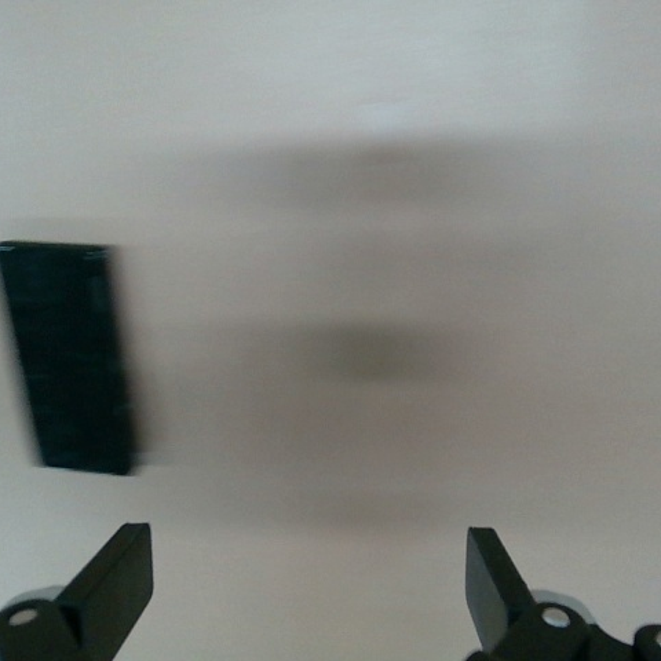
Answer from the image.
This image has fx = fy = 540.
What advance is still needed to bring the fingertips level with the slim dark phone at column 57, row 282? [m] Number only. 0.157
pointing at the slim dark phone at column 57, row 282: required horizontal and vertical move
[m] Number only. Use signs: + is right and down. -0.160, -0.080
